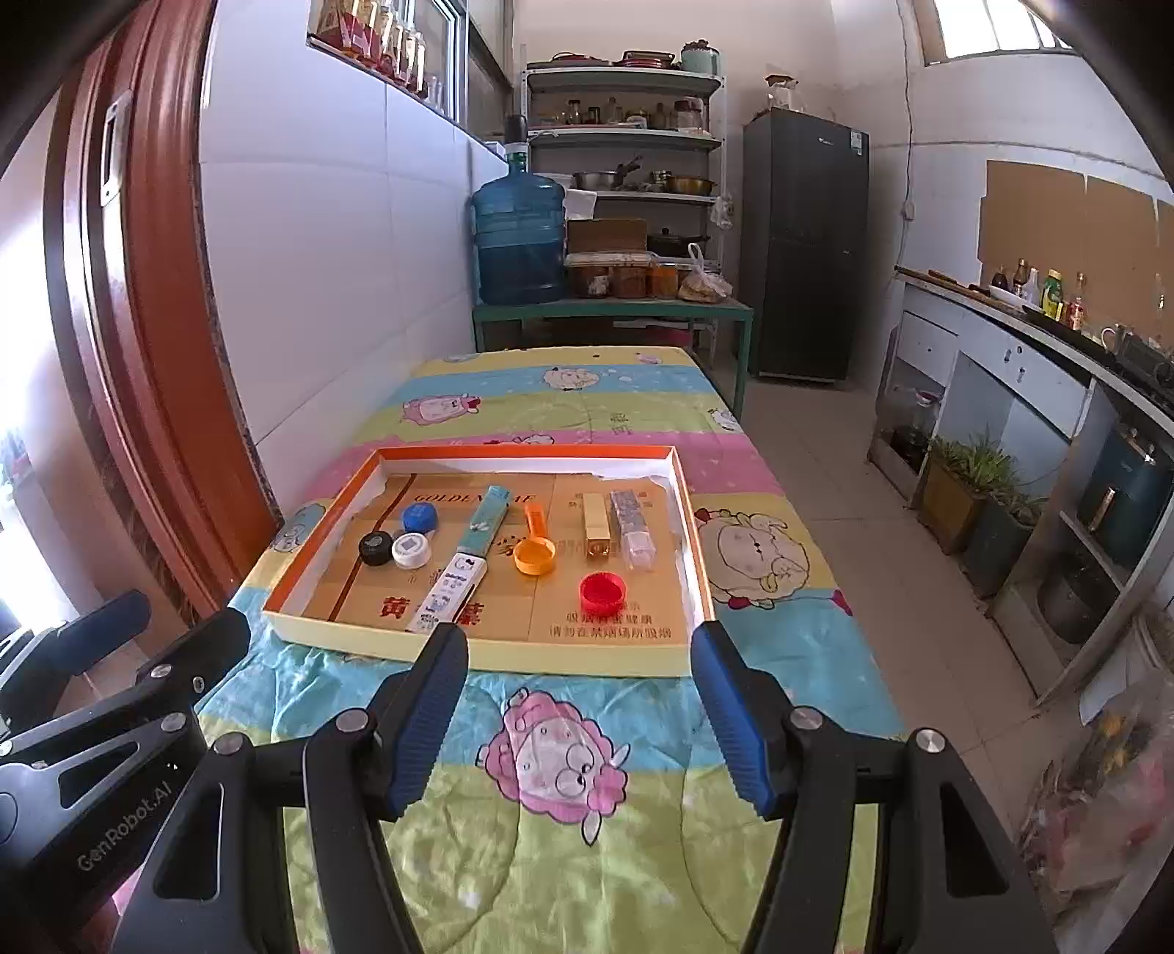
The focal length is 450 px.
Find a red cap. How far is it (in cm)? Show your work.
Pixel: (601, 591)
Edge pixels: (580, 595), (625, 595)
Size in the image = 625 − 580 = 45 px
True size ≈ 3.1 cm
Depth = focal length × true size / size in the image = 450 × 3.1 / 45 = 31.0 cm
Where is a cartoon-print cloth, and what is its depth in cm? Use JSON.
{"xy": [580, 816], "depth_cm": 18.8}
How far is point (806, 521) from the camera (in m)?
1.219
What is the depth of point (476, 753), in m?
0.216
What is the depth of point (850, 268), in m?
1.748
